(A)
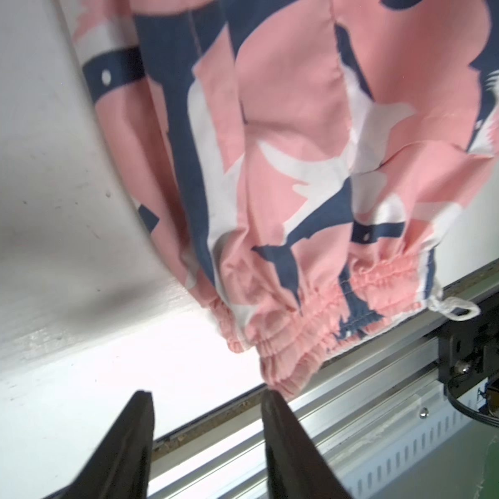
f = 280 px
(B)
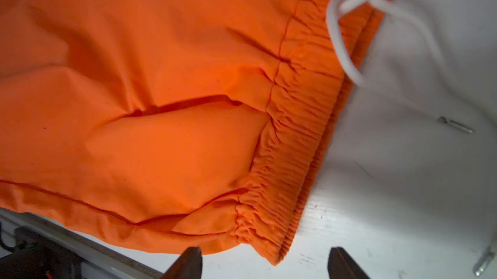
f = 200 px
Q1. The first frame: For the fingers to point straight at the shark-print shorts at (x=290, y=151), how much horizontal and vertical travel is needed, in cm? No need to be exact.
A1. 3 right and 7 up

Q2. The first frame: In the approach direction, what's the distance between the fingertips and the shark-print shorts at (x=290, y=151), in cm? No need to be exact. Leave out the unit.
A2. 7

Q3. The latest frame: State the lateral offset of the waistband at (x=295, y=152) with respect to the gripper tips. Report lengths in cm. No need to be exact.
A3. 2 right

